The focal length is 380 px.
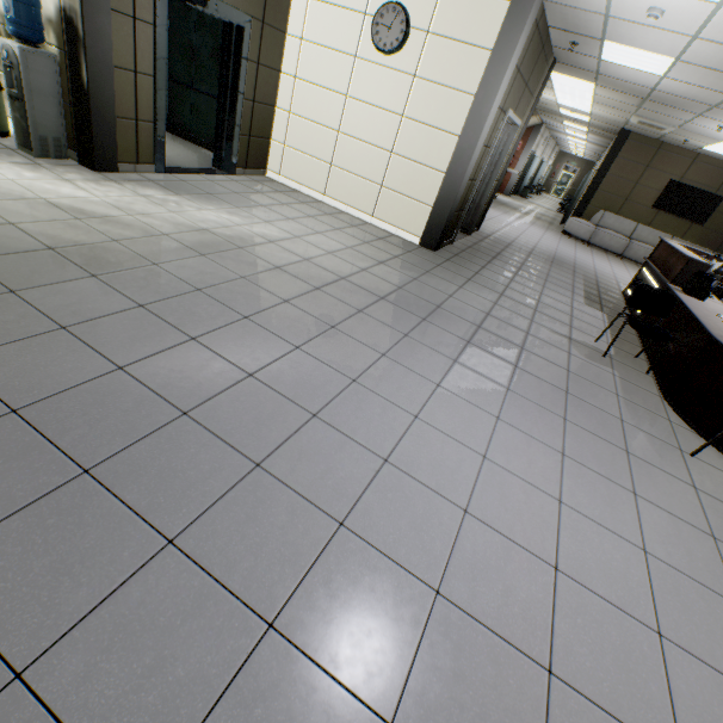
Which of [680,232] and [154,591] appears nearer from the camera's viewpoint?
[154,591]

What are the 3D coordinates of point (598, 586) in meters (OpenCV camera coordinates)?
(1.18, 1.12, 1.91)

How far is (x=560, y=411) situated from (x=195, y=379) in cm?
284

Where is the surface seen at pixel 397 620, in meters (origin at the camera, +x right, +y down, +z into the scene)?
(0.14, 1.02, 1.51)

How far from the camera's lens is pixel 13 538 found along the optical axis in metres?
1.37

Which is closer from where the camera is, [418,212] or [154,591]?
[154,591]

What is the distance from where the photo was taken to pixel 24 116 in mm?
4129

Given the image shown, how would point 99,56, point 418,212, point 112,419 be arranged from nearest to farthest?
point 112,419 → point 99,56 → point 418,212

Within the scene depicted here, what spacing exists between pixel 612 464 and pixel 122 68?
6313 mm

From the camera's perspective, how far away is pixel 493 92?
5001mm

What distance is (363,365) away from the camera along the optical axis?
290cm

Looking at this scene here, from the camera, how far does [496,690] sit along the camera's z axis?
4.64 ft

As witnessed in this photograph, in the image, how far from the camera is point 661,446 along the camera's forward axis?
3215mm

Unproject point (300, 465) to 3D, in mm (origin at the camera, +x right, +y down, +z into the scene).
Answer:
(-316, 536, 1977)

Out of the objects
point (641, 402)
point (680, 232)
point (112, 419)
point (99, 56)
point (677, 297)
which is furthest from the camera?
point (680, 232)

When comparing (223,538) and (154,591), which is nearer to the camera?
(154,591)

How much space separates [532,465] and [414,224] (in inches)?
184

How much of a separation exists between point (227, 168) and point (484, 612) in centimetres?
690

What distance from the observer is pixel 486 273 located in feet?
19.8

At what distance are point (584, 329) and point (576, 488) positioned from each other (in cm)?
341

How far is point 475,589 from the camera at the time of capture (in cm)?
171

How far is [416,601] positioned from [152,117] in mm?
6004

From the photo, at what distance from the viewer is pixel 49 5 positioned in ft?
13.0
